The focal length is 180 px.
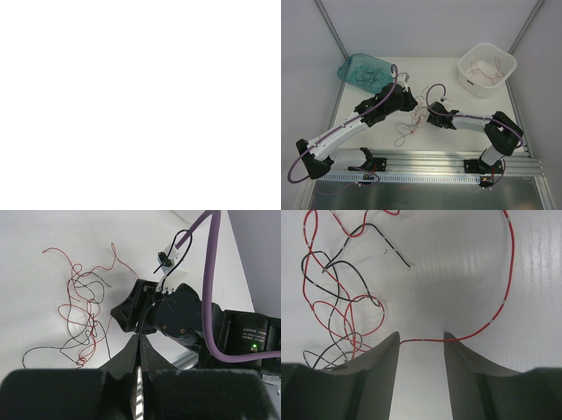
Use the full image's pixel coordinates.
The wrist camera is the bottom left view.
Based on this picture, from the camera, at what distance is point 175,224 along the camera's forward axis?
0.500 m

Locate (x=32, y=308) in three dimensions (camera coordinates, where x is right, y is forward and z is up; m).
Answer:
(-0.213, 0.331, 0.014)

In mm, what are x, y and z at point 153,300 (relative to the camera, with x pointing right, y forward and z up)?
(18, 277, 23)

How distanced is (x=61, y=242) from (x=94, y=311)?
0.160 m

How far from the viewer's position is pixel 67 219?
36.9cm

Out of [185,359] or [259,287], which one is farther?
[259,287]

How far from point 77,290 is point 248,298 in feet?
1.985

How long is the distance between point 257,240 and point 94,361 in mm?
695

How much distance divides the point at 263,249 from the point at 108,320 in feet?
2.037

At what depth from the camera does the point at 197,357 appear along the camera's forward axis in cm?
50.2

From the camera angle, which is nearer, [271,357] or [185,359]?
[271,357]

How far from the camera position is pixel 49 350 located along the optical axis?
33.8 cm

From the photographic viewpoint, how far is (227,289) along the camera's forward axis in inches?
23.16

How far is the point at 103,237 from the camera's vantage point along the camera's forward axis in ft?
1.319

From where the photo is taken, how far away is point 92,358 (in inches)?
14.77

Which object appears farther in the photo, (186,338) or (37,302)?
(37,302)

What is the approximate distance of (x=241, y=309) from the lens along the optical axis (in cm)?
61.9

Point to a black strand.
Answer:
[142,323]
